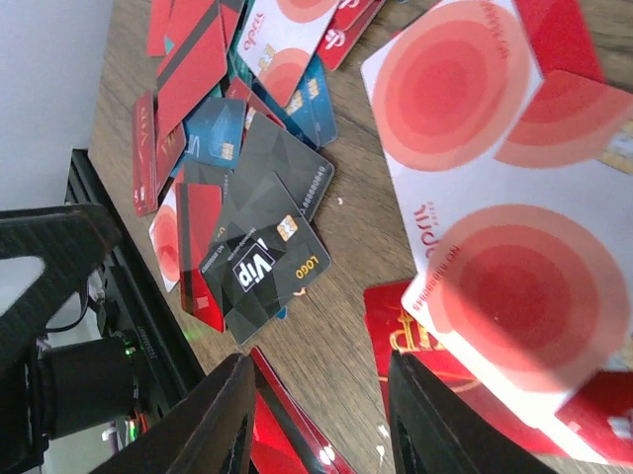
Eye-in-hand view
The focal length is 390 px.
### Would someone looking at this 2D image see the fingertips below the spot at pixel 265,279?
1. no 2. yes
2

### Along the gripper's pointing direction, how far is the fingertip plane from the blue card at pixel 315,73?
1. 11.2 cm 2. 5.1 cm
1

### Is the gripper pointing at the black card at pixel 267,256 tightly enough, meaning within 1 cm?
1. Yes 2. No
2

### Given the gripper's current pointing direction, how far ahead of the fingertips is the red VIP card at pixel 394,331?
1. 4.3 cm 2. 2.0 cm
1

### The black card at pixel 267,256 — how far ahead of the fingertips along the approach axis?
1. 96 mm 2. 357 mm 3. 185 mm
1

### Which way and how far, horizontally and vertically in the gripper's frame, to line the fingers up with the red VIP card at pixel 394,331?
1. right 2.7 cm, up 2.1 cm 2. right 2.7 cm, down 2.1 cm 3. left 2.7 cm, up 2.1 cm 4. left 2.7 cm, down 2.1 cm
2

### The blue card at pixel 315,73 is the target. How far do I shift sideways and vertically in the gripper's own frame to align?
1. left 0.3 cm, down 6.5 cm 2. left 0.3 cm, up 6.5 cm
2

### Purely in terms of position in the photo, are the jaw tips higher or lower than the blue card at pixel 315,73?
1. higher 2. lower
2

